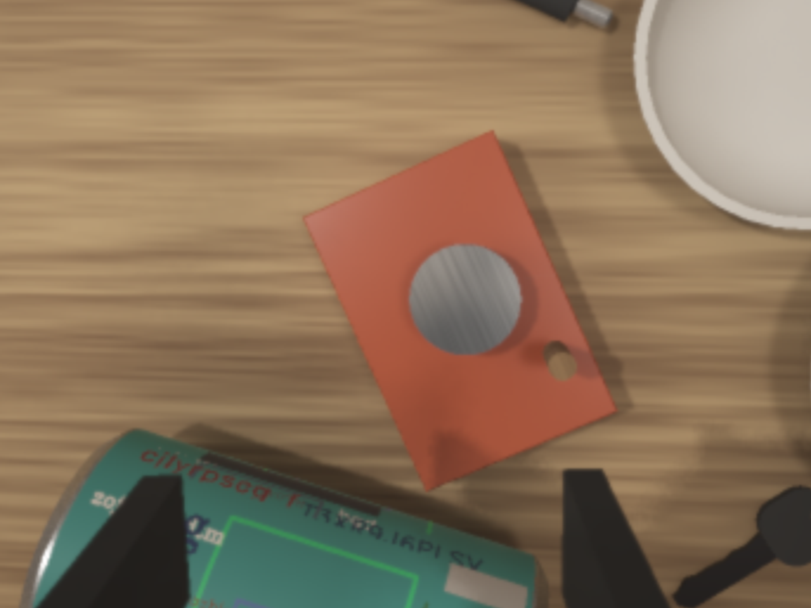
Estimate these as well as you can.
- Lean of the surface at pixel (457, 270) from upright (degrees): 90 deg
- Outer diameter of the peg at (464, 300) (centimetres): 2.8cm
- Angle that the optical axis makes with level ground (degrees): 83 deg
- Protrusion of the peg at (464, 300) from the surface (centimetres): 1.4cm
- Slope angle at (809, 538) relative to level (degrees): 0 deg
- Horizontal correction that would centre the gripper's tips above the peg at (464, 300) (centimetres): 3.2cm
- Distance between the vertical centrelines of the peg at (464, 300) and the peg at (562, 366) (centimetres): 2.8cm
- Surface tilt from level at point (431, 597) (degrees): 49 deg
